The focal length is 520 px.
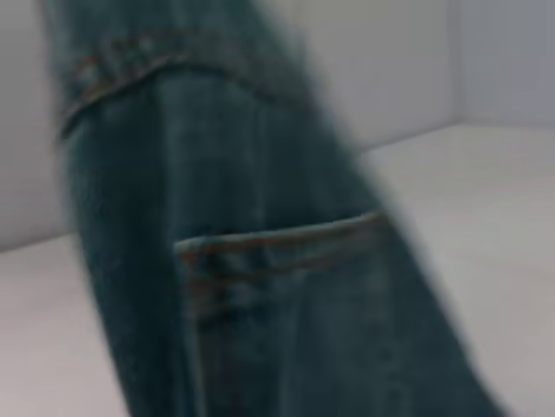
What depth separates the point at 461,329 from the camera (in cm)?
35.7

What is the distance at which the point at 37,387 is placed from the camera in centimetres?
34.4

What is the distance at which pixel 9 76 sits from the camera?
1.912 ft

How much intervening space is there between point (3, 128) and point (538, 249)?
569 millimetres

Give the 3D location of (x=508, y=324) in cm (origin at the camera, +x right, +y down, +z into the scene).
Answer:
(15.3, 7.8, 36.0)

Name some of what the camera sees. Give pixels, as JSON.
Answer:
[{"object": "stitched pocket", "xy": [285, 252]}]

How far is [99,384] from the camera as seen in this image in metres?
0.341

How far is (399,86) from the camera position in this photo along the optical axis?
911 mm

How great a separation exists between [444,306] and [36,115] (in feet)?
1.614

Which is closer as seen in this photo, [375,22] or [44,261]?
[44,261]

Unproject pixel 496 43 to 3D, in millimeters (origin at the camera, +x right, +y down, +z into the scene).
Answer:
(377, -293, 939)

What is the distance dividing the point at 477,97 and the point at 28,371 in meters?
0.900

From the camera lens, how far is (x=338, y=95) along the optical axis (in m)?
0.839

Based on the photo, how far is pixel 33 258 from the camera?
1.959 ft

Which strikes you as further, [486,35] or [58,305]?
[486,35]

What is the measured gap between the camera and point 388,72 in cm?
88.8

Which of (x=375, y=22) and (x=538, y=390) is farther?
(x=375, y=22)
